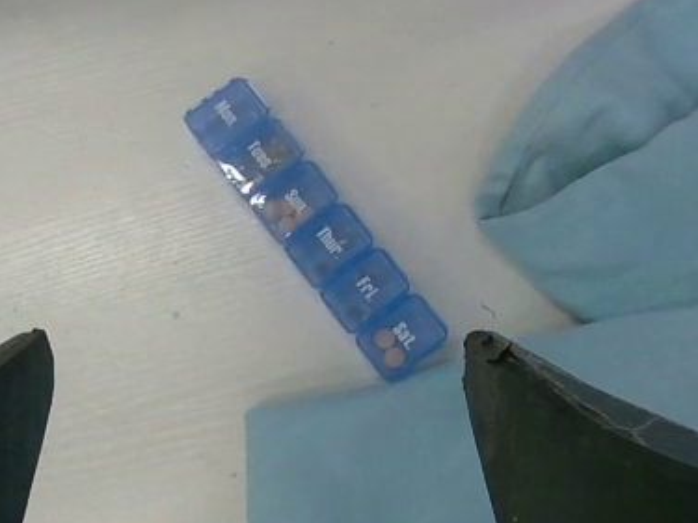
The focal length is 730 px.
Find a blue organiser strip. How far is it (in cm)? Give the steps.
Position in the image: (363, 287)
Edges: (212, 93), (422, 362)
Apparent span = √((422 − 212)² + (362 − 93)²) = 341 px
Physical span ≈ 16.9 cm
Distance from the camera = focal length × physical span ÷ apparent span = 730 × 16.9 ÷ 341 = 36.2 cm
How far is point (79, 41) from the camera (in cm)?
40.6
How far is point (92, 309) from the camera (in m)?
0.376
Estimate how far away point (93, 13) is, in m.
0.408
